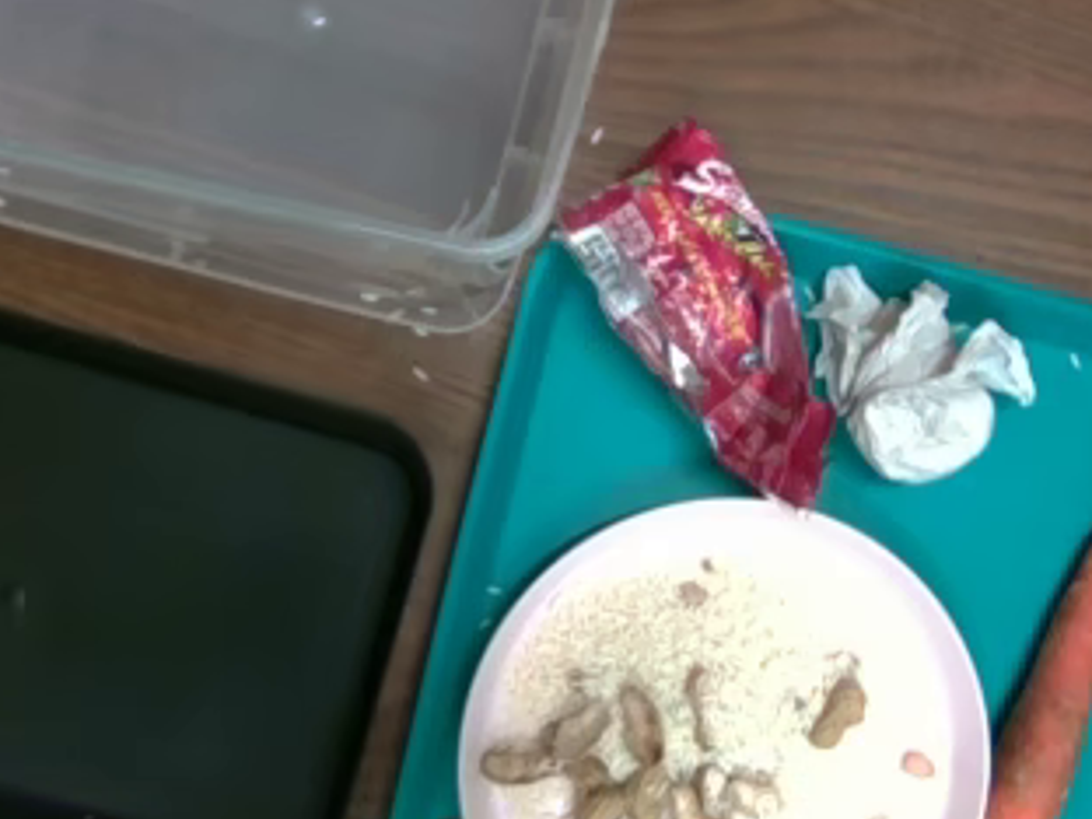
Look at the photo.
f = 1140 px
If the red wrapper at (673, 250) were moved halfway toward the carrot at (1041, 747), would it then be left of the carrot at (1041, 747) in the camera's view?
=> Yes
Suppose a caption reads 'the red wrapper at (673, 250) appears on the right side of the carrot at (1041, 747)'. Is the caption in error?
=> Yes
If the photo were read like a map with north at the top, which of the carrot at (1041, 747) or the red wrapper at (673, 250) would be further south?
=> The carrot
